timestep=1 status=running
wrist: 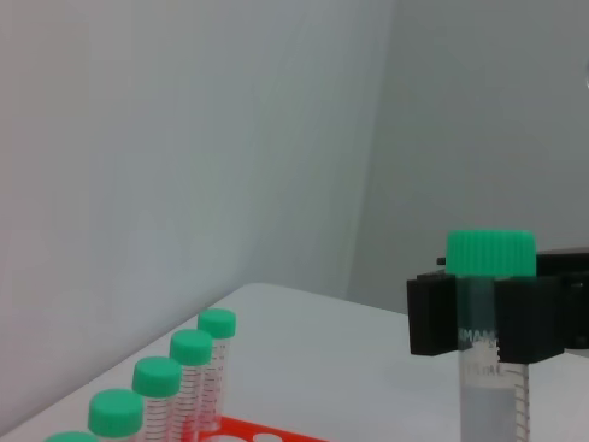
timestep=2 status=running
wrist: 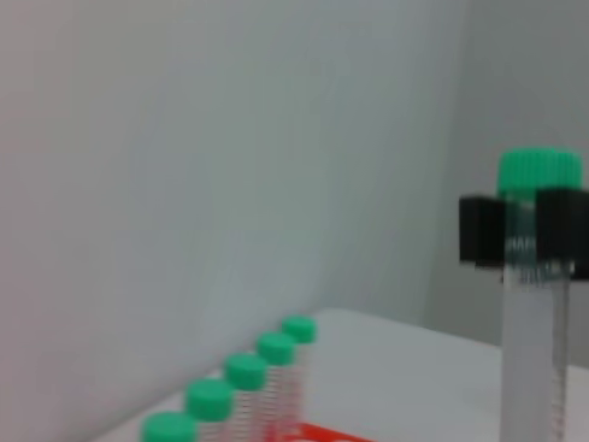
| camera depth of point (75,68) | 17.4 inches |
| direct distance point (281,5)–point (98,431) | 14.5 inches |
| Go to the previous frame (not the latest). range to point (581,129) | 38.6 inches |
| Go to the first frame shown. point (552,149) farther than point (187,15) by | 16.2 inches |
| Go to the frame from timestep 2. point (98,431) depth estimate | 20.8 inches |
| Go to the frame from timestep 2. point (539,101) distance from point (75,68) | 29.8 inches |
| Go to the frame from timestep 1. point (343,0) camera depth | 34.7 inches |
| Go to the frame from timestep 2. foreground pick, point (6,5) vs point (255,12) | point (6,5) |
